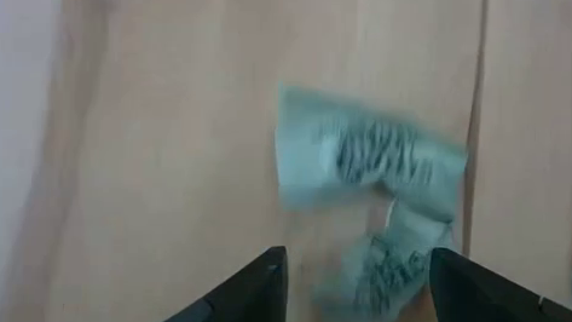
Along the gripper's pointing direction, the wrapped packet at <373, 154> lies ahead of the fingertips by 1.3 cm.
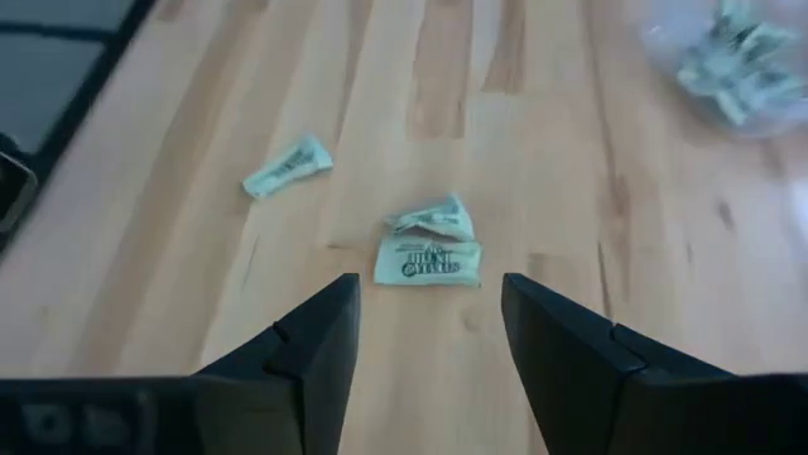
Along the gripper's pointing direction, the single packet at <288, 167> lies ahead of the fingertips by 17.3 cm.
